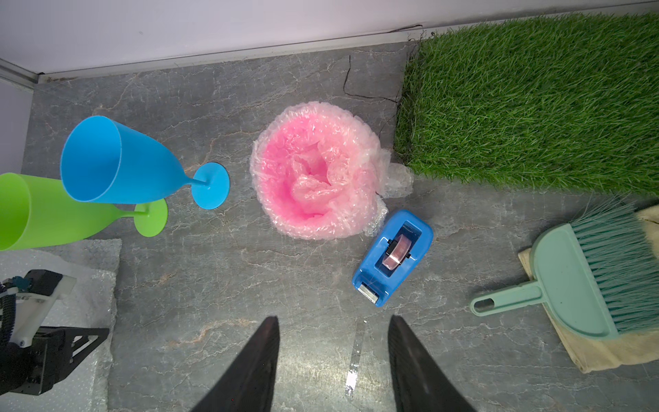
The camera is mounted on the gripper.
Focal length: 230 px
- Would a 20cm advance of the TCP along its approach vector fall short of the blue plastic tape dispenser seen at x=392, y=256?
= No.
- Is the blue plastic tape dispenser seen at x=392, y=256 found on the right side of the jaws from the camera's view?
= Yes.
